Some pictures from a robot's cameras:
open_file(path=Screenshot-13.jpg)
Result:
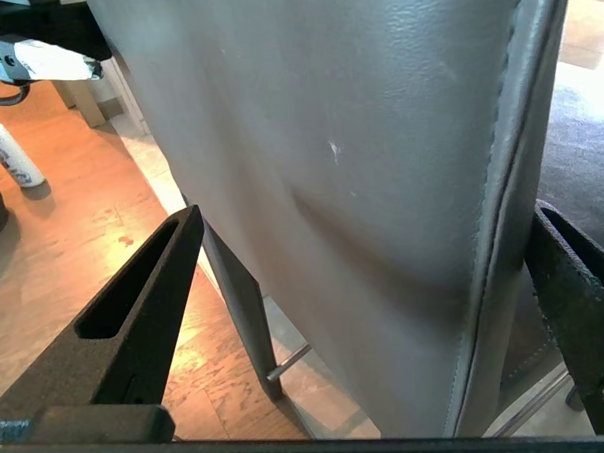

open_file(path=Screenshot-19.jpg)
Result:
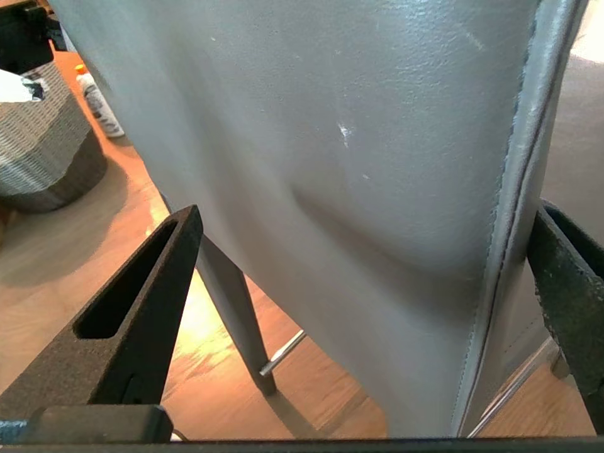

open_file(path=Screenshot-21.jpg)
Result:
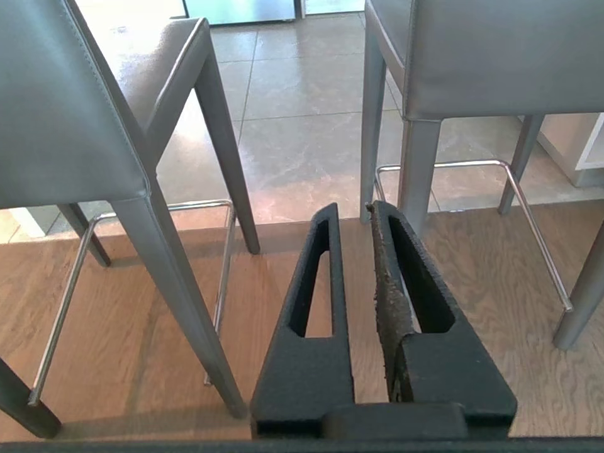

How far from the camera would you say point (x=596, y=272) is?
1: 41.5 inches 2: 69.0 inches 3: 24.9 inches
3
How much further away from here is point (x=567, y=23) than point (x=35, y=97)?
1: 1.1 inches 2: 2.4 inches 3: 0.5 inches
2
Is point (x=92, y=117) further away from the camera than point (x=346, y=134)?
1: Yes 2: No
2
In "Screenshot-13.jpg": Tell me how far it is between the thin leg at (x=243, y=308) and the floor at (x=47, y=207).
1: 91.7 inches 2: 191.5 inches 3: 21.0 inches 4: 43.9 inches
4
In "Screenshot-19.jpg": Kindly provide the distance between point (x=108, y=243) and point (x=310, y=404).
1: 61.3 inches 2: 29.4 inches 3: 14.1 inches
2
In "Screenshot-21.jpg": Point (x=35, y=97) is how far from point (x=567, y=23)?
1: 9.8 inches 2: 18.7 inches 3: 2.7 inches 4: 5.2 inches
2
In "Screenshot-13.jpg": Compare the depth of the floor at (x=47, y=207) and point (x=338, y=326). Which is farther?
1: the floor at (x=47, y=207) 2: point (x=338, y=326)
1
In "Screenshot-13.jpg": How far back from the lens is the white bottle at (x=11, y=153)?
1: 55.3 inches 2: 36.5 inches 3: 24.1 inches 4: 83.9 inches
1
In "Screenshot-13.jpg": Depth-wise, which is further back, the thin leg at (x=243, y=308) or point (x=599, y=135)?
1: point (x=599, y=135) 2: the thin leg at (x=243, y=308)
2
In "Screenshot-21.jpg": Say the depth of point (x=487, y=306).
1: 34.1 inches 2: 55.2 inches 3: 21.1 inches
1
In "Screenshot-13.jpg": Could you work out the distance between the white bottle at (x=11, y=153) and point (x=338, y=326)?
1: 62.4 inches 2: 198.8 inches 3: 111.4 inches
1
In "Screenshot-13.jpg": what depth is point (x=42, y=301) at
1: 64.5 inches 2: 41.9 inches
2
